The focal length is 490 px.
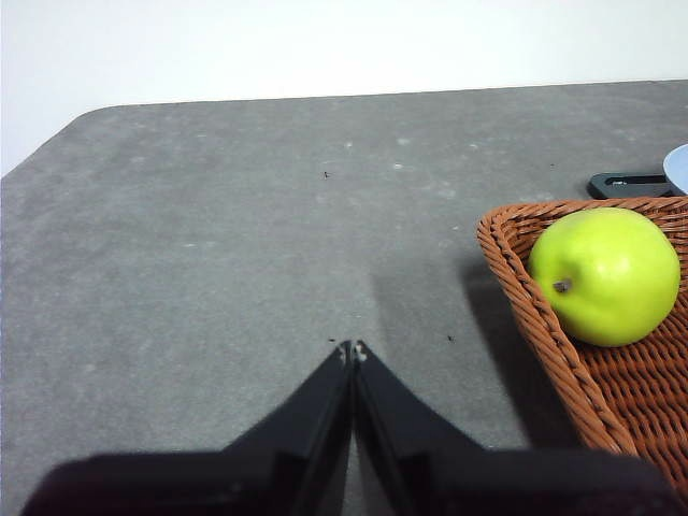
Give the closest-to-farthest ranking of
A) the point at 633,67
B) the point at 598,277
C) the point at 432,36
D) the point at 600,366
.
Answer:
1. the point at 598,277
2. the point at 600,366
3. the point at 432,36
4. the point at 633,67

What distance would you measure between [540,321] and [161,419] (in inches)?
7.76

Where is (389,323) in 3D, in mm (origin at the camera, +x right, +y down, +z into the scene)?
(24, 42, 318)

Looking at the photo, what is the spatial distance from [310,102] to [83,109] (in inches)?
13.19

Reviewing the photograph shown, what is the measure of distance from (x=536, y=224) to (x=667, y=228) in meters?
0.08

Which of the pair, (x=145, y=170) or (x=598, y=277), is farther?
(x=145, y=170)

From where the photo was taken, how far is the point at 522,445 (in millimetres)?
241

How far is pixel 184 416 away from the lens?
0.26m

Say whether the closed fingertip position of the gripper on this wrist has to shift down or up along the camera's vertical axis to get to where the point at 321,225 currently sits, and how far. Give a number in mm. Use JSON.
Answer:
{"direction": "up", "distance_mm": 56}

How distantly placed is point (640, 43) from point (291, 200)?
62.2 cm

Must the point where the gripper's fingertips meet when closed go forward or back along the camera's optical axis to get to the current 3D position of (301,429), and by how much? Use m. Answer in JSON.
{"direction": "back", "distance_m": 0.048}

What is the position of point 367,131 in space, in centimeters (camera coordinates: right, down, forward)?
(1.9, -16.0, 61.3)

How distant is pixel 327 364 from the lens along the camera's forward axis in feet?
0.37

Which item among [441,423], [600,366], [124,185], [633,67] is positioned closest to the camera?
[441,423]

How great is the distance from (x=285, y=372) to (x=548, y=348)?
0.483 ft

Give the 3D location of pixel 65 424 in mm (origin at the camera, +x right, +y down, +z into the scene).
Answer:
(-152, 87, 259)

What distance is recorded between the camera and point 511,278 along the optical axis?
0.804 ft

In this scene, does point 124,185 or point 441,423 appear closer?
point 441,423

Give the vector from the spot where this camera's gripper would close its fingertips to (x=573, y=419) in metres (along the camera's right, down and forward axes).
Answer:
(0.085, 0.035, 0.055)

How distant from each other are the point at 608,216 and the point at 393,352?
0.458ft

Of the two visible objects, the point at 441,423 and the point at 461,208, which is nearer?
the point at 441,423

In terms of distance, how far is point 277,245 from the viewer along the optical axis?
0.40 meters

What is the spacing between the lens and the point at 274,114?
2.229ft

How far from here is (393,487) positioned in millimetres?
77

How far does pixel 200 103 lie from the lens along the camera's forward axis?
0.73 meters

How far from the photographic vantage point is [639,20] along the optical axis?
71.7 centimetres

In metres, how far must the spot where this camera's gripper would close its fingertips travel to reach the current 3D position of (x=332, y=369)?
0.02
